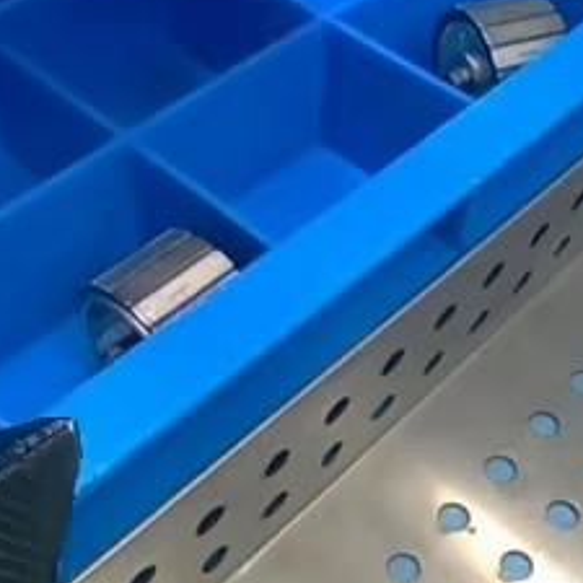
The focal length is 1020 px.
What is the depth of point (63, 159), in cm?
22.9
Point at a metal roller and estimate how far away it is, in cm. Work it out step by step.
Location: (174, 270)
Edge pixels: (89, 330), (210, 245)
Span in the image = √((210 - 89)² + (330 - 245)²) = 148 px
Actual span ≈ 2.8 cm
Distance from the camera = focal length × actual span / span in the image = 1020 × 2.8 / 148 = 19.3 cm
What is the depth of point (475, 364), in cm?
22.8
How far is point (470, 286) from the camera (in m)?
0.203
